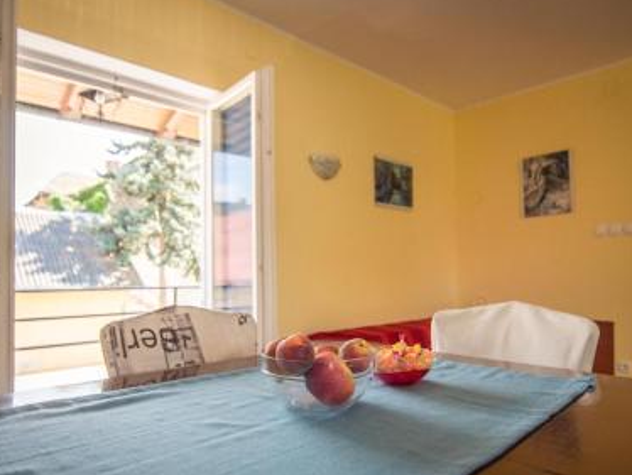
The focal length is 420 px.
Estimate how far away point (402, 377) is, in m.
0.99
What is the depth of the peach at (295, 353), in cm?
80.4
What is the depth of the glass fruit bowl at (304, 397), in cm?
79.8
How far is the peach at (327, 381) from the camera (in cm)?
77.0
